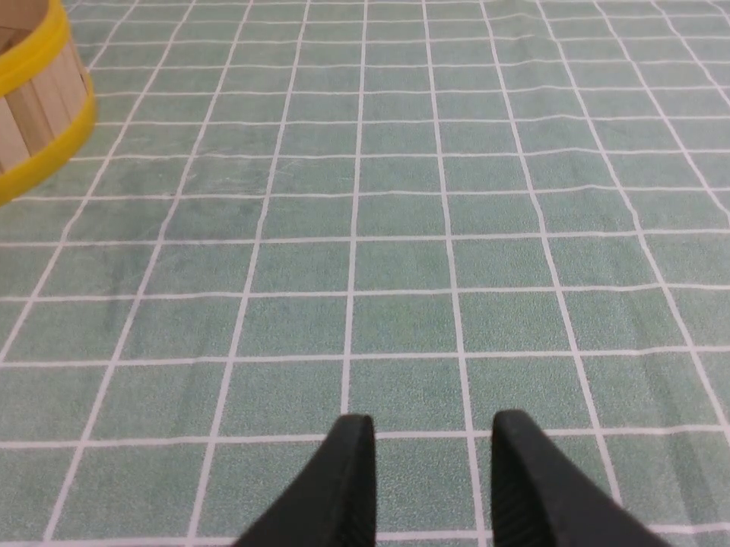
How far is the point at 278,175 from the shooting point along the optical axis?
1.299ft

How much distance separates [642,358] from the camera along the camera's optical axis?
0.282 meters

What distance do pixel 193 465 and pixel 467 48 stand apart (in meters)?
0.380

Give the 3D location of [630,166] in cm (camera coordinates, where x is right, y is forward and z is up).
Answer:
(15.2, 38.9, 6.1)

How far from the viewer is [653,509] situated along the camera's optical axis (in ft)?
0.757

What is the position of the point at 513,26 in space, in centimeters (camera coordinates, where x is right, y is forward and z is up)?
(11.7, 54.2, 19.5)

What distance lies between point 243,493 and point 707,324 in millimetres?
206

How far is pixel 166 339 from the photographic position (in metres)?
0.302

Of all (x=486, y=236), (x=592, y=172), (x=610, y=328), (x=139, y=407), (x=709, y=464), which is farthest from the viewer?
(x=592, y=172)

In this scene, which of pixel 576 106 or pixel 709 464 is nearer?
pixel 709 464

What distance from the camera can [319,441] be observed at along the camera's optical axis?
0.259 metres

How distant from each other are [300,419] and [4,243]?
0.637ft

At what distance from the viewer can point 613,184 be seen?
14.83 inches

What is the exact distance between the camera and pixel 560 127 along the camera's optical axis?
1.392 feet

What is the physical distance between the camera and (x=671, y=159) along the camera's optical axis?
393 millimetres

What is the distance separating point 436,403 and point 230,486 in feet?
0.272

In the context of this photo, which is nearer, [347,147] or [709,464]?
[709,464]

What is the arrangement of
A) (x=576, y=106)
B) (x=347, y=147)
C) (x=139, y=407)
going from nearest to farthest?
(x=139, y=407) < (x=347, y=147) < (x=576, y=106)

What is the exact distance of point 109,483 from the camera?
0.250 m

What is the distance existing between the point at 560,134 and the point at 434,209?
109mm

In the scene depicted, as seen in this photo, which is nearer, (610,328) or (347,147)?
(610,328)

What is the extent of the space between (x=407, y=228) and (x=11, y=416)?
19.4cm

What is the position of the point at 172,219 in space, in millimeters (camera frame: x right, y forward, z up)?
(-101, 369, 28)
